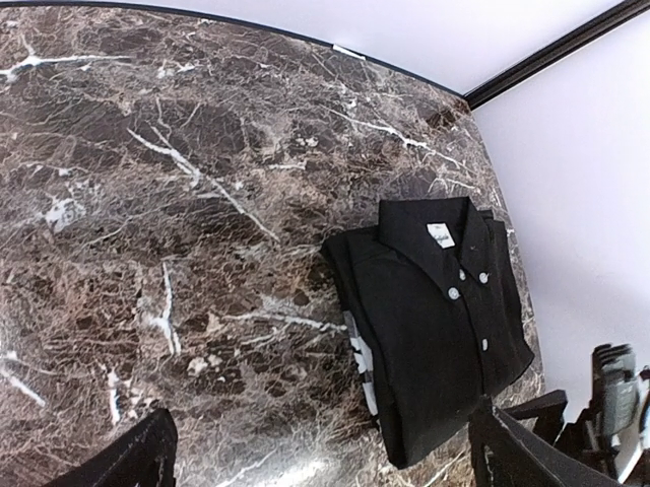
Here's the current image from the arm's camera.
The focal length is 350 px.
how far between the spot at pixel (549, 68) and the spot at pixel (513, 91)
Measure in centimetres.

10.5 cm

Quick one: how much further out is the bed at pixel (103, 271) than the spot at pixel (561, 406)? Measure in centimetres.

I can't answer that: there isn't a bed in the photo.

